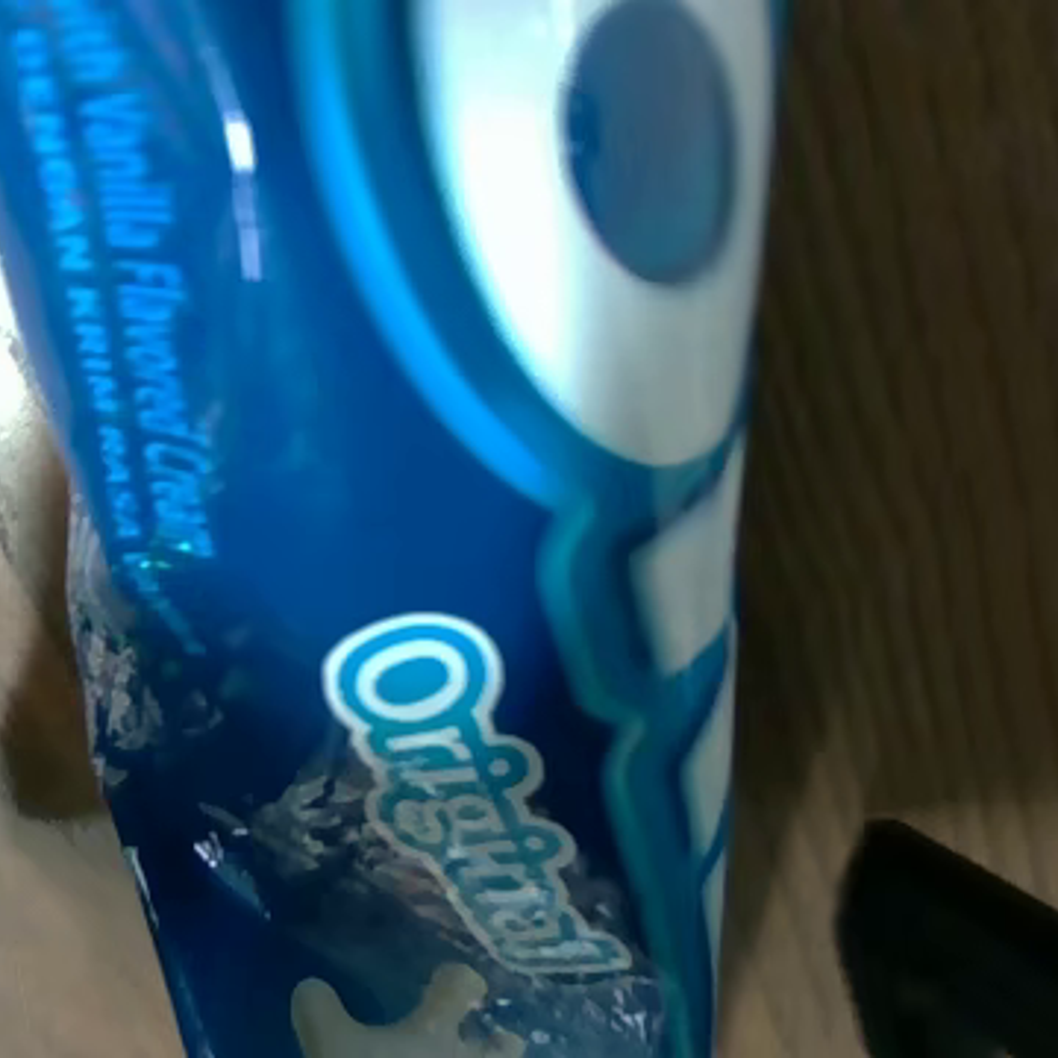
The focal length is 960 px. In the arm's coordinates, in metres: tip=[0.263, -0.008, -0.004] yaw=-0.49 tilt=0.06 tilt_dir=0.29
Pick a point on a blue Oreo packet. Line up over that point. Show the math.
Blue Oreo packet: at (377, 218)
Going straight down, the gripper lands at: (389, 806)
Offset right in the picture ≈ -0.002 m
Offset up in the picture ≈ 0.065 m
Picture right, in the arm's axes = (cos(yaw), sin(yaw)) = (cos(-0.49), sin(-0.49)) = (0.882, -0.471)
Picture up, in the arm's axes = (-sin(yaw), cos(yaw)) = (0.471, 0.882)
Move = offset right · picture right + offset up · picture up = -0.002 · (0.882, -0.471) + 0.065 · (0.471, 0.882) = (0.029, 0.058) m
Goal = tip + move = (0.263, -0.008) + (0.029, 0.058) = (0.292, 0.050) m
Length of the move = √(0.029² + 0.058²) = 0.065 m
Lined up before moving (within 0.02 m)? 0.065 ≥ 0.02, so no
